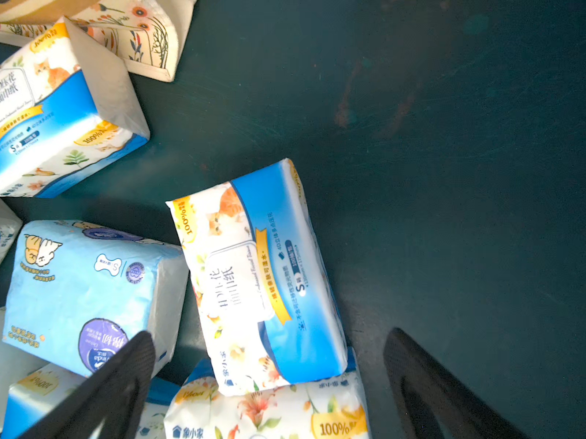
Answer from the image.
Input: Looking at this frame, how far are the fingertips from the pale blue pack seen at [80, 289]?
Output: About 6.9 in.
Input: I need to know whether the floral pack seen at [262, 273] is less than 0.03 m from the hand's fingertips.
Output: nope
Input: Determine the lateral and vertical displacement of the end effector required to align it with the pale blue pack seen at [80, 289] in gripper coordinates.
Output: Left 5.7 in, down 2.0 in.
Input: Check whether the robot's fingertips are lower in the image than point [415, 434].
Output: Nope.
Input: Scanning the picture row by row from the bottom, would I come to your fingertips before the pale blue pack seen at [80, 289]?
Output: Yep.
